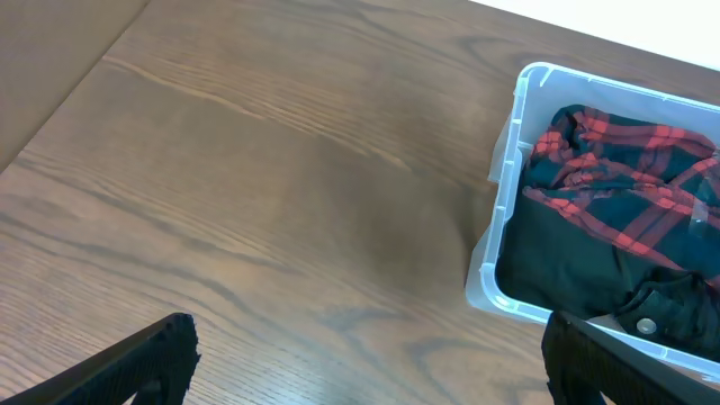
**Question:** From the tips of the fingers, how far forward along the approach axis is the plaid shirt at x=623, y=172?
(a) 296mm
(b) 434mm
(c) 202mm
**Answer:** a

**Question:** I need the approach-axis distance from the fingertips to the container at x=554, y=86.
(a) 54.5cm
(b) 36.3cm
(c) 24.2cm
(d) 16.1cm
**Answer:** b

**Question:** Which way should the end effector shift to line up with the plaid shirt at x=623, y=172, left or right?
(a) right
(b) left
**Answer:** a

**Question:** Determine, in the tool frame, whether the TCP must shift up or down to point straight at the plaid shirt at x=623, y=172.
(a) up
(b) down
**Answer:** b

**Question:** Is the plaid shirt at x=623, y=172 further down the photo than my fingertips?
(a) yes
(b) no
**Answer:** b

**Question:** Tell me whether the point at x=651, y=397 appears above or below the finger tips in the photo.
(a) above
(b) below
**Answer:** b

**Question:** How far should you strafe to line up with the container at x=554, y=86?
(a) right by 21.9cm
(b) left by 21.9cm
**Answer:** a

